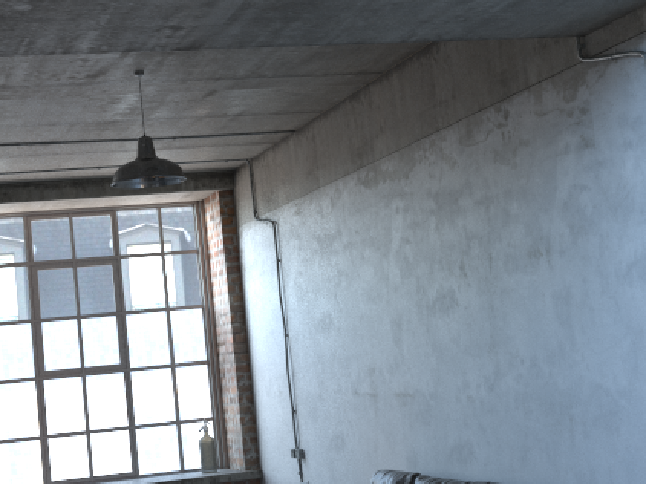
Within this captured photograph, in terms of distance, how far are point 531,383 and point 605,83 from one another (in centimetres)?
197

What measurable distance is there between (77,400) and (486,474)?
641 centimetres

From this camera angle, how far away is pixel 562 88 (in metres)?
7.53

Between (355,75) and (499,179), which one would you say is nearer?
(499,179)

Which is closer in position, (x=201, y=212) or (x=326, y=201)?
(x=326, y=201)

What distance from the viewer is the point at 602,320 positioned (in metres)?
7.34

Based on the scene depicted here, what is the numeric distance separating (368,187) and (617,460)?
12.1 feet

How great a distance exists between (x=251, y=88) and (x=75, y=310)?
5100 millimetres

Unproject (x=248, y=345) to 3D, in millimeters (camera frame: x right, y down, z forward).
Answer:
(-765, 1056, 13962)

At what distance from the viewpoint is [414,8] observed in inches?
246

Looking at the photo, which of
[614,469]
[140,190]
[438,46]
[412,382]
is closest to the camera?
[614,469]

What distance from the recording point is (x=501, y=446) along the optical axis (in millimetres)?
8611

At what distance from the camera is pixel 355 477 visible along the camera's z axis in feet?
36.7

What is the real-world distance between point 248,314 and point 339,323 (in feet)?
8.96

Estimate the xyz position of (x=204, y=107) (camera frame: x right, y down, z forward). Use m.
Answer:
(-0.93, -1.05, 10.53)

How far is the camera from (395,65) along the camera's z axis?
973 cm

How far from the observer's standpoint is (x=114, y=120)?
1063cm

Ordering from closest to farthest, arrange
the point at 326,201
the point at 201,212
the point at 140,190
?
the point at 326,201, the point at 140,190, the point at 201,212

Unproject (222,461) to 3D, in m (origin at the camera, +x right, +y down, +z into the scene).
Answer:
(-1.07, 2.33, 14.50)

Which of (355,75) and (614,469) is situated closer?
(614,469)

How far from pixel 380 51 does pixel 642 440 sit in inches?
133

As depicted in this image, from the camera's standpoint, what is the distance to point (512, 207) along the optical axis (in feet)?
26.9

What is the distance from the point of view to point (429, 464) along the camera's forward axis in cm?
971
